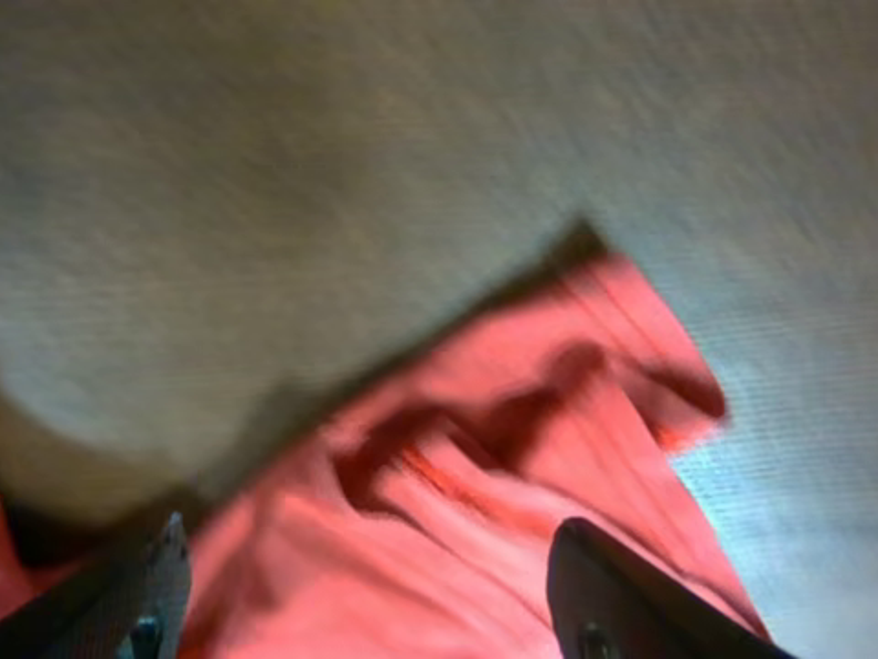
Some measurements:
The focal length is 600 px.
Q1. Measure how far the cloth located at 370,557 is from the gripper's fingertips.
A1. It's 0.067m.

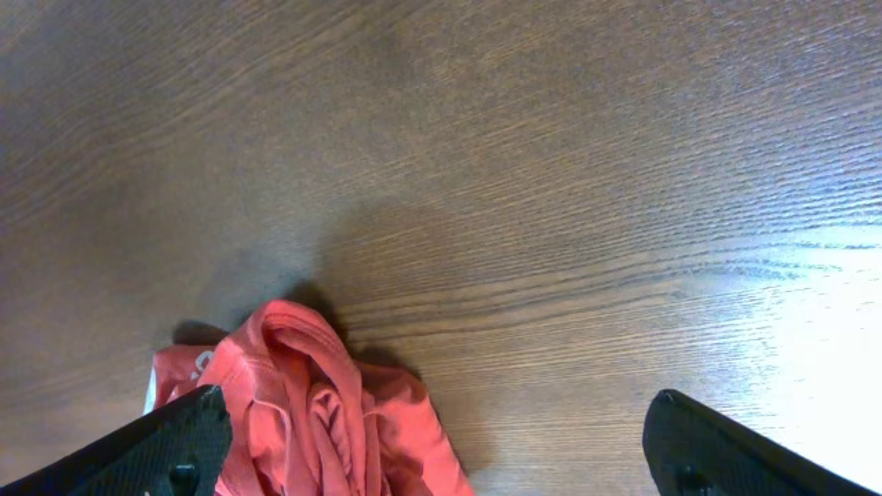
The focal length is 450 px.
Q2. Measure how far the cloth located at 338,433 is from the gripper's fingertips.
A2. It's 0.190m.

